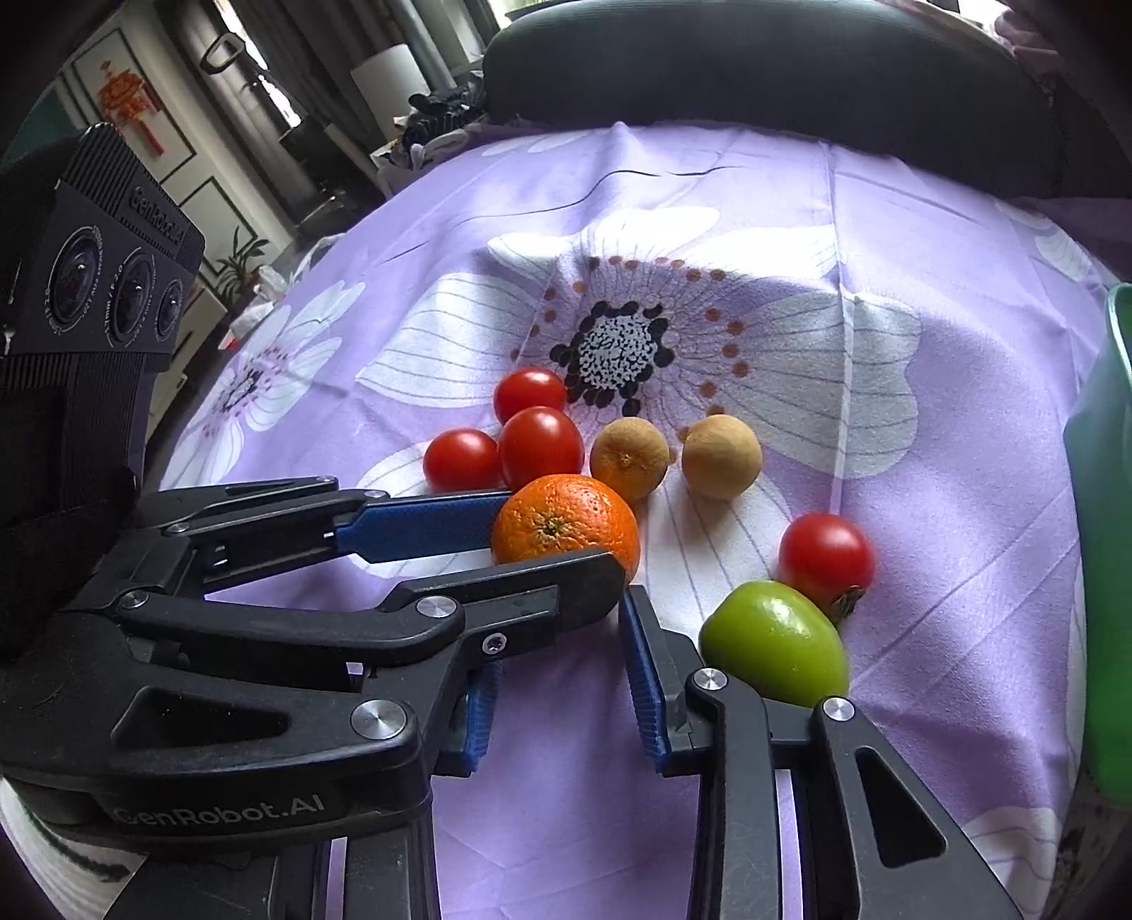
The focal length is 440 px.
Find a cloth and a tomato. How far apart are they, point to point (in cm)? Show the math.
Cloth: pixel (902, 330), depth ≈ 11.3 cm
Tomato: pixel (540, 442), depth ≈ 13.7 cm
Offset across the image ≈ 13.5 cm
Depth offset = 13.7 - 11.3 = 2.4 cm
Straight-line distance = sqrt(offset across the image^2 + depth offset^2) = sqrt(13.5^2 + 2.4^2) = 13.7 cm
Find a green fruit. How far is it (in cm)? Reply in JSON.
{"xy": [768, 634], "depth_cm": 8.6}
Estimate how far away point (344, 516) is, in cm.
11.6
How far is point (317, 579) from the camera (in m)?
0.144
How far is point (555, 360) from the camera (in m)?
0.178
